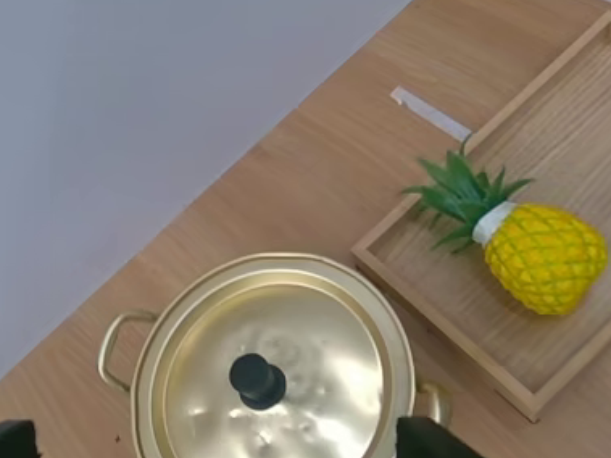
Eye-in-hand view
Kindly provide the distance between the surface at <361, 405> and the black knob near <255, 379>. (in centimeters) A rough figure will do.

6

So which is further, the surface at <89, 258> or the black knob near <255, 379>?

surface at <89, 258>

Check whether the distance from the camera to the surface at <361, 405> exceeds 20 cm. Return a boolean.

True

the surface at <587, 292> or the surface at <387, 428> nearer to camera

surface at <387, 428>

Tell me how far into the scene the surface at <486, 410> sits, measured from the camera. (in centimeters) A rough figure will do.

39

Distance from camera to the surface at <326, 444>: does it exceed 14 cm? Return a boolean.

True

How far are the surface at <486, 410> and the surface at <587, 292> from each other? (in centimeters) A rough figure will do.

10

How far is the surface at <387, 428> from the surface at <89, 258>? (in centimeters) A rough figure will do.

28

